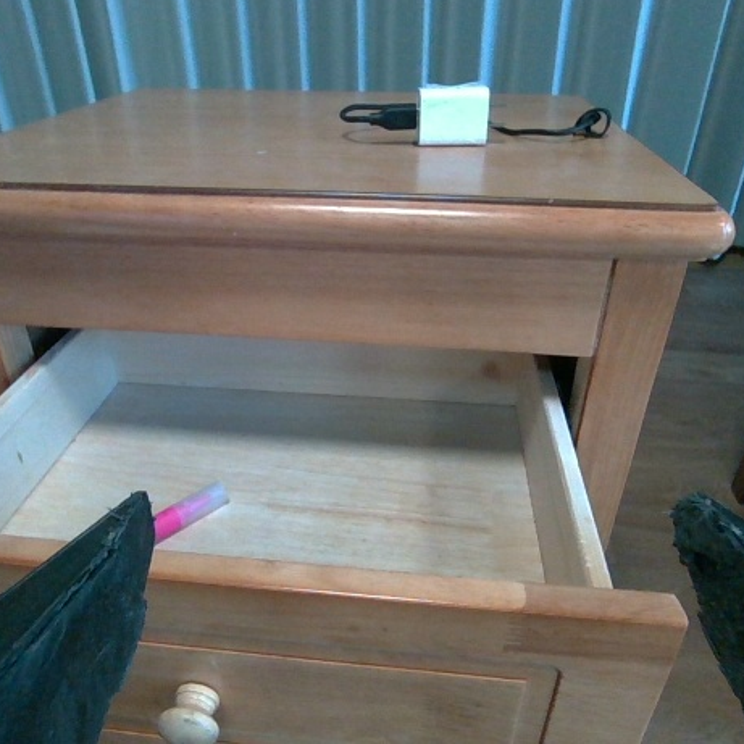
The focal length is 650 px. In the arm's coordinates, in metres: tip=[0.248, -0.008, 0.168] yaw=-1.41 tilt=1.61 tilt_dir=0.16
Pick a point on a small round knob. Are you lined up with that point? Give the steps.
Small round knob: pixel (191, 714)
Where the gripper would land if lowered straight down: below the image
Offset right in the image ≈ -0.078 m
Offset up in the image ≈ 0.088 m
Image right, in the arm's axes = (cos(yaw), sin(yaw)) = (cos(-1.41), sin(-1.41)) = (0.160, -0.987)
Image up, in the arm's axes = (-sin(yaw), cos(yaw)) = (0.987, 0.160)
Move = offset right · image right + offset up · image up = -0.078 · (0.160, -0.987) + 0.088 · (0.987, 0.160) = (0.074, 0.091) m
Target = tip + move = (0.248, -0.008) + (0.074, 0.091) = (0.322, 0.083) m
Distance to move = √(0.074² + 0.091²) = 0.117 m
Lined up (within 0.02 m)? 0.117 ≥ 0.02, so no
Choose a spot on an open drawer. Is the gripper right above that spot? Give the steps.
Open drawer: pixel (318, 593)
Where the gripper would land if lowered straight down: below the image
Offset right in the image ≈ -0.023 m
Offset up in the image ≈ 0.092 m
Image right, in the arm's axes = (cos(yaw), sin(yaw)) = (cos(-1.41), sin(-1.41)) = (0.160, -0.987)
Image up, in the arm's axes = (-sin(yaw), cos(yaw)) = (0.987, 0.160)
Move = offset right · image right + offset up · image up = -0.023 · (0.160, -0.987) + 0.092 · (0.987, 0.160) = (0.087, 0.037) m
Target = tip + move = (0.248, -0.008) + (0.087, 0.037) = (0.335, 0.029) m
Distance to move = √(0.087² + 0.037²) = 0.095 m
Lined up (within 0.02 m)? 0.095 ≥ 0.02, so no
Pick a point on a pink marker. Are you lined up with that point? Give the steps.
Pink marker: pixel (188, 515)
Where the gripper would land if lowered straight down: below the image
Offset right in the image ≈ -0.117 m
Offset up in the image ≈ 0.239 m
Image right, in the arm's axes = (cos(yaw), sin(yaw)) = (cos(-1.41), sin(-1.41)) = (0.160, -0.987)
Image up, in the arm's axes = (-sin(yaw), cos(yaw)) = (0.987, 0.160)
Move = offset right · image right + offset up · image up = -0.117 · (0.160, -0.987) + 0.239 · (0.987, 0.160) = (0.217, 0.154) m
Target = tip + move = (0.248, -0.008) + (0.217, 0.154) = (0.465, 0.146) m
Distance to move = √(0.217² + 0.154²) = 0.266 m
Lined up (within 0.02 m)? 0.266 ≥ 0.02, so no
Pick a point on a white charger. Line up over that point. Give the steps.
White charger: pixel (452, 113)
Where the gripper would land if lowered straight down: below the image
Offset right in the image ≈ 0.060 m
Offset up in the image ≈ 0.388 m
Image right, in the arm's axes = (cos(yaw), sin(yaw)) = (cos(-1.41), sin(-1.41)) = (0.160, -0.987)
Image up, in the arm's axes = (-sin(yaw), cos(yaw)) = (0.987, 0.160)
Move = offset right · image right + offset up · image up = 0.060 · (0.160, -0.987) + 0.388 · (0.987, 0.160) = (0.393, 0.003) m
Target = tip + move = (0.248, -0.008) + (0.393, 0.003) = (0.641, -0.005) m
Distance to move = √(0.393² + 0.003²) = 0.393 m
Already lined up (within 0.02 m)? 0.393 ≥ 0.02, so no
